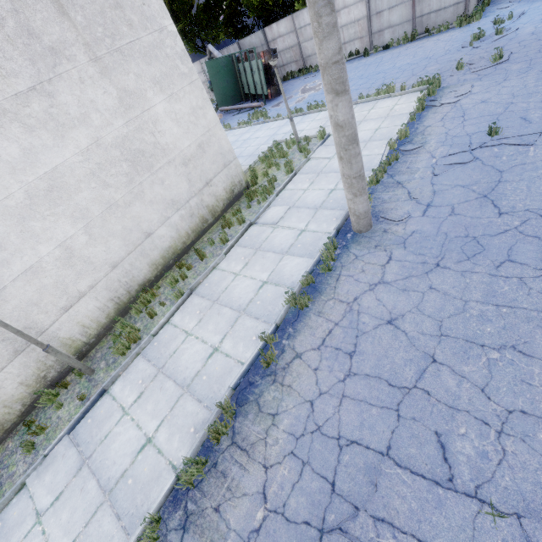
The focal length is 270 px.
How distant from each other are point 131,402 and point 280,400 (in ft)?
11.2

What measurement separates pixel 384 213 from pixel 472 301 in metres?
3.12

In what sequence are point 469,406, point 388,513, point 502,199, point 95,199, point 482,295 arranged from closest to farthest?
point 388,513 < point 469,406 < point 482,295 < point 502,199 < point 95,199

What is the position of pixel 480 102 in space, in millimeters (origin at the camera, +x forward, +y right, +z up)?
(8961, 6931, 5587)

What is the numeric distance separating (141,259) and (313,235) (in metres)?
5.17

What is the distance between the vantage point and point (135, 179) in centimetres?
763

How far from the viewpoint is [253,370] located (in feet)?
17.3

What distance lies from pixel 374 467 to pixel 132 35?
1050 centimetres

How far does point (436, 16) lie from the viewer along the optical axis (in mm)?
16344

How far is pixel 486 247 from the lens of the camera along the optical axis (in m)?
5.21

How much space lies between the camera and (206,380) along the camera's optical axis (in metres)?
5.50

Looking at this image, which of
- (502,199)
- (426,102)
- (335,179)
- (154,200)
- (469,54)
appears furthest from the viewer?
(469,54)

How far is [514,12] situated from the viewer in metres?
13.7

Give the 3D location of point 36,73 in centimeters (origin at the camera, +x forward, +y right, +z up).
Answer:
(575, -497, 420)

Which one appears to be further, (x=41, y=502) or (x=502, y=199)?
(x=502, y=199)

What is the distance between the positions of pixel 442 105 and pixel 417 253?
7.58m

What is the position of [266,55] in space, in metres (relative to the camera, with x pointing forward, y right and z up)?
(18.19, -0.31, 14.46)

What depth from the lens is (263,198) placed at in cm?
972

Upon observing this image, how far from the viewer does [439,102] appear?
9.87 meters

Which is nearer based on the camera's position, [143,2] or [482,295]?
[482,295]

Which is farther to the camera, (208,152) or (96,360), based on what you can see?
(208,152)

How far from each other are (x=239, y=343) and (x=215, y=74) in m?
24.2

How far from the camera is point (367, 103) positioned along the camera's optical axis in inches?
496
